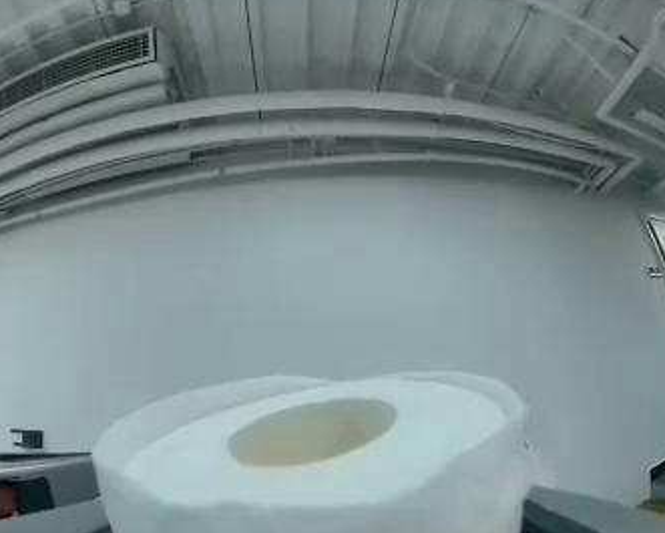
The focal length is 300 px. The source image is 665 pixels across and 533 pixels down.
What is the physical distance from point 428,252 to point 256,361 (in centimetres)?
116.6

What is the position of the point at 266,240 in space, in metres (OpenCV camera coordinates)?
(-0.383, -0.157, 1.772)

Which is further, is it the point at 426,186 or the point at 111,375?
the point at 426,186

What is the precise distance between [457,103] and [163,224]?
187.4 cm

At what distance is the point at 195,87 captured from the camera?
175.1cm

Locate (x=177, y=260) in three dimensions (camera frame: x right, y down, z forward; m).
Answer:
(-0.901, -0.059, 1.696)

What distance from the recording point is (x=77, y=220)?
72.26 inches

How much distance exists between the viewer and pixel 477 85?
6.176 feet

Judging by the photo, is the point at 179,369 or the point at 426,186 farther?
the point at 426,186

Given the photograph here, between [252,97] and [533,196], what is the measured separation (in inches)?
80.36

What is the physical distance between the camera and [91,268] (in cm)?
166.9

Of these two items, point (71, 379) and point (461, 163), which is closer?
point (71, 379)

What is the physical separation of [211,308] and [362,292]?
0.821 m

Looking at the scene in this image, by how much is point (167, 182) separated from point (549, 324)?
2.554 meters

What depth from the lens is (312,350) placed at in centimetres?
148.3

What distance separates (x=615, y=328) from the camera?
65.21 inches

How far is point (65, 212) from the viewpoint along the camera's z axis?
186.8 cm

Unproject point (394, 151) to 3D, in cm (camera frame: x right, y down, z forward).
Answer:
(39.3, -74.7, 194.8)

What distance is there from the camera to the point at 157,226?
1801 mm

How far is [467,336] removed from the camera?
61.49 inches

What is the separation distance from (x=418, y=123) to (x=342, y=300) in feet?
3.749
